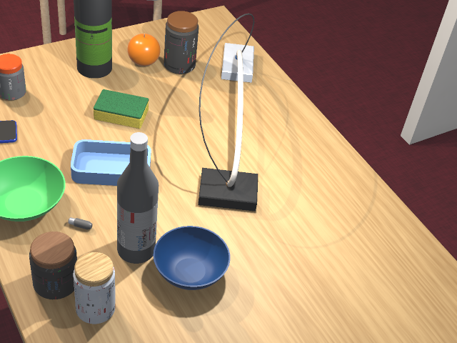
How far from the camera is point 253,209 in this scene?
1.589 metres

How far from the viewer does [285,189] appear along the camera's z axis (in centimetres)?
165.1

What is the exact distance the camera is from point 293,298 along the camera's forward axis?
56.92 inches

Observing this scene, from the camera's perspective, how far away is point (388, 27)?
10.893 feet

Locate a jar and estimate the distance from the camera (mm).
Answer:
(181, 42), 1827 mm

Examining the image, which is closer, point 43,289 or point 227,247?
point 43,289

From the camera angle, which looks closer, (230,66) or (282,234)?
(282,234)

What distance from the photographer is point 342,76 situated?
302.8 cm

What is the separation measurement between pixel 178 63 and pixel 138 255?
60.9 centimetres

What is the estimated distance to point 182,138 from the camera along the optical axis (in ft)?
5.686

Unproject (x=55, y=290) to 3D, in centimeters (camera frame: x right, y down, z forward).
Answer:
(-31.6, 21.7, 136.1)

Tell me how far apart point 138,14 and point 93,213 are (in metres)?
1.814

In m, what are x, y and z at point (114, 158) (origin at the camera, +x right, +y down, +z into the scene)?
(-0.254, -0.028, 1.660)

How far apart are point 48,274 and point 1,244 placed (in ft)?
0.633

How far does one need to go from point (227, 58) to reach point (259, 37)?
1.278 metres

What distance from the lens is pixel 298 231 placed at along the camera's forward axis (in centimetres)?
156.7

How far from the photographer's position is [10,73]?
1.711 metres

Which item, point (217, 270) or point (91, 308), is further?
point (217, 270)
